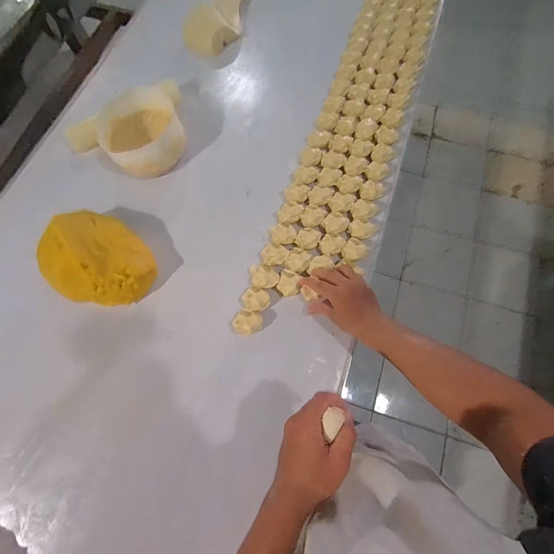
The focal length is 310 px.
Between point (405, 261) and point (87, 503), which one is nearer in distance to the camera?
point (87, 503)

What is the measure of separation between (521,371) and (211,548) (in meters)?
1.466

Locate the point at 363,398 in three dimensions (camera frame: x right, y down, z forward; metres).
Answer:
(0.373, 0.521, 1.300)

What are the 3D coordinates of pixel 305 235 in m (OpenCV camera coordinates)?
(0.057, -0.082, 0.613)

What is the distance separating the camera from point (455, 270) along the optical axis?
4.713 ft

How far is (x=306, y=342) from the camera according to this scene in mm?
580

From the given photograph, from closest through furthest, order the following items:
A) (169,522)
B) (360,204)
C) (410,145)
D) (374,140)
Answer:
(169,522) → (360,204) → (374,140) → (410,145)

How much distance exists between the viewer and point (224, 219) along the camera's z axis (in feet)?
2.203

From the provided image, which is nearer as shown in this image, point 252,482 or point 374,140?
point 252,482

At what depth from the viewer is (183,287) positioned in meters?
0.607

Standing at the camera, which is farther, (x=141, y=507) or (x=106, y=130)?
(x=106, y=130)

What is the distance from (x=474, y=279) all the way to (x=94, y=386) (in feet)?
5.074

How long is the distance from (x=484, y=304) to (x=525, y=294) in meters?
0.208

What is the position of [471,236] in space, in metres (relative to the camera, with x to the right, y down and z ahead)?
(0.953, -0.200, 1.474)

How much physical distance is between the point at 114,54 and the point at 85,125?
344 mm

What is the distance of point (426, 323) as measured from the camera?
4.529 feet

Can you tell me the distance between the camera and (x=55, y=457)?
1.729 feet

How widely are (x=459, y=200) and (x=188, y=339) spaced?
5.165 ft

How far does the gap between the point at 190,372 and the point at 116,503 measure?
0.228m

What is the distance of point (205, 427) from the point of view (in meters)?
0.537

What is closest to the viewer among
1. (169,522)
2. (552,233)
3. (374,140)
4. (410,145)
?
(169,522)

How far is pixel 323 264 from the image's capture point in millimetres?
602

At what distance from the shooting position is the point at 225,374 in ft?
1.835
